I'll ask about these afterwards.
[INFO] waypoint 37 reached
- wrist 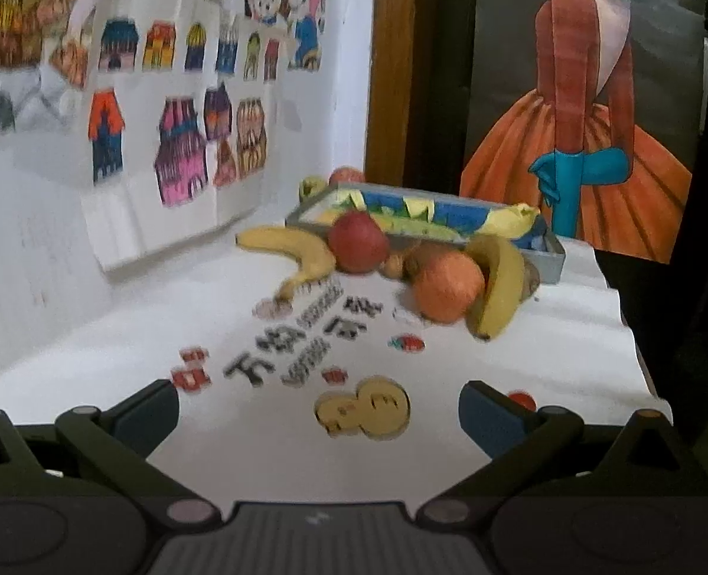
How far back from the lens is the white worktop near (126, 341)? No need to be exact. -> About 0.32 m.
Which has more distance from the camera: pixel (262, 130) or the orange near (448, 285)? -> Pixel (262, 130).
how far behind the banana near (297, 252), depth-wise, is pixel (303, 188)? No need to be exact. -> About 0.22 m.
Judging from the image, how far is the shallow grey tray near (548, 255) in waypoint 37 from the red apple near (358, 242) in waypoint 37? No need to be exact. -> About 0.23 m.
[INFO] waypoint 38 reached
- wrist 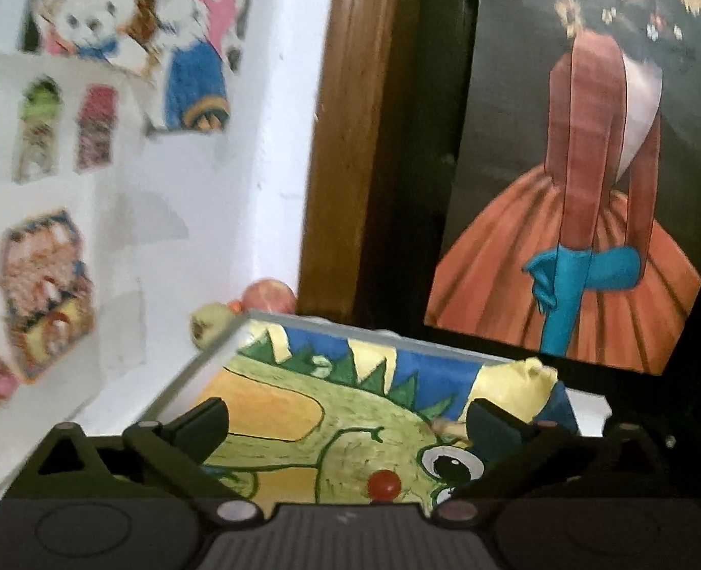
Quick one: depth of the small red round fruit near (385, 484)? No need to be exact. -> About 0.23 m.
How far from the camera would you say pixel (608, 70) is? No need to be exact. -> About 0.48 m.
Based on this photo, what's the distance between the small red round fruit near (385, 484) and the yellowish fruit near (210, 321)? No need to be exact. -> About 0.25 m.
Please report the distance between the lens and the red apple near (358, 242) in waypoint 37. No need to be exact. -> About 0.45 m.
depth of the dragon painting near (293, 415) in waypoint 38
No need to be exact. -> About 0.32 m.
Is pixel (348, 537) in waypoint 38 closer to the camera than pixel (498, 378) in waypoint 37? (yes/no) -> Yes.
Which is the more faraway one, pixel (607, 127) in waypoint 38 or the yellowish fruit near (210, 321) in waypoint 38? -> Pixel (607, 127) in waypoint 38.
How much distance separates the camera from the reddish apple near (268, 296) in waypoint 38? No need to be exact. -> About 0.44 m.
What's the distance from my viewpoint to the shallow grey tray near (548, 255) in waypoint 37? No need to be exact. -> About 0.48 m.
